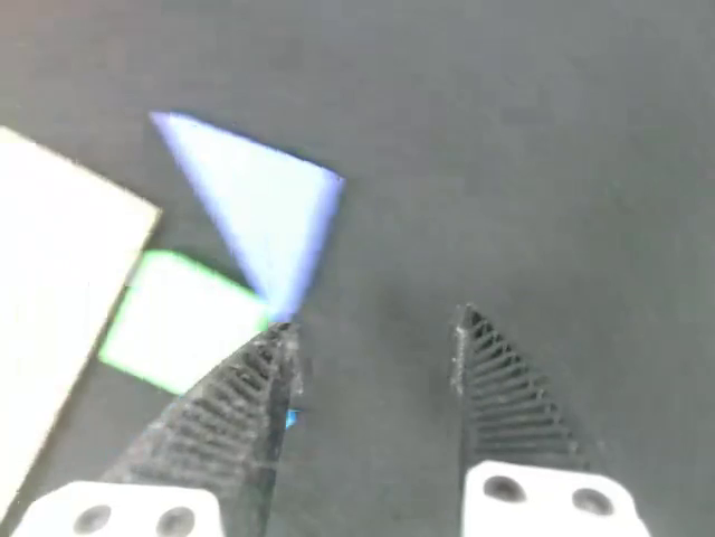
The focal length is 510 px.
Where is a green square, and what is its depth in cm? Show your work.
Location: (177, 320)
Opposite edges: (160, 387), (213, 271)
Apparent size = sqrt((213 - 160)^2 + (387 - 271)^2) = 128 px
Physical size ≈ 3.7 cm
Depth = focal length * physical size / apparent size = 510 * 3.7 / 128 = 14.7 cm
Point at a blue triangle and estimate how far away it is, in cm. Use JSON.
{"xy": [259, 201], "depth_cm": 15.1}
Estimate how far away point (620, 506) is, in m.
0.07
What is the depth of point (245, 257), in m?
0.15
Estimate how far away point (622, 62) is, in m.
0.16
